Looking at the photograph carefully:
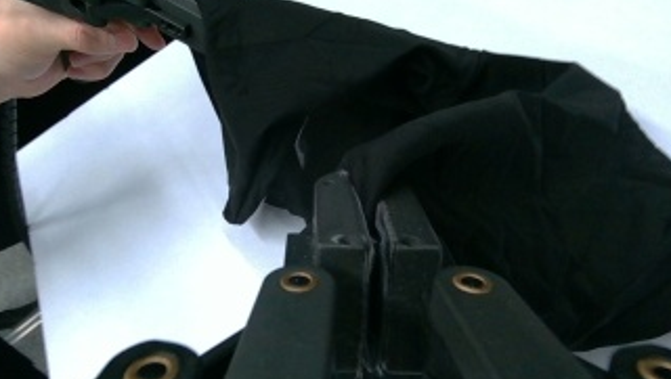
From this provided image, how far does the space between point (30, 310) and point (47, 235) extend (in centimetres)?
114.3

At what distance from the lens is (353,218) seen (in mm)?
91

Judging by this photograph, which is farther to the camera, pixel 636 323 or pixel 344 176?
pixel 636 323

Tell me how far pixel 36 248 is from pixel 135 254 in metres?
0.123

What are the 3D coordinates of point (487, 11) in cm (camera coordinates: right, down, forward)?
(12.0, -14.1, 36.2)

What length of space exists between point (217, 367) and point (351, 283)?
1.16 inches

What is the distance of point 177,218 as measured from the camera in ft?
1.144

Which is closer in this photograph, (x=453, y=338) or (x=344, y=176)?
(x=453, y=338)

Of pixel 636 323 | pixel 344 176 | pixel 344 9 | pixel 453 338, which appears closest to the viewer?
pixel 453 338

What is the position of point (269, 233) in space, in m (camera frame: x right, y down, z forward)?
(-0.045, 0.029, 0.306)

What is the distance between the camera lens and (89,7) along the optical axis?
0.724 ft

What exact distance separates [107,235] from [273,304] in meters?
0.351

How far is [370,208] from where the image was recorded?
0.327 feet

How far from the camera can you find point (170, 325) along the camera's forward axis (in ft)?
0.956

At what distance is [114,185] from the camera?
405mm

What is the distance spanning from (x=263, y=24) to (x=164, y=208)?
0.207 metres

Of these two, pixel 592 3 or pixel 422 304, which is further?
pixel 592 3

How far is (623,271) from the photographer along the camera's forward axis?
200 millimetres

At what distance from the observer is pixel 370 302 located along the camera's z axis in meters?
0.087

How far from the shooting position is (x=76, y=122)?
0.504 m

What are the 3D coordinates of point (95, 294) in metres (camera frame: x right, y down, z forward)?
(-0.179, 0.078, 0.332)

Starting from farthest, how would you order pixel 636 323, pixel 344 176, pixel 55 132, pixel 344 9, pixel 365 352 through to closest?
pixel 55 132
pixel 344 9
pixel 636 323
pixel 344 176
pixel 365 352

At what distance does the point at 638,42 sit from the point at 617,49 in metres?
0.012
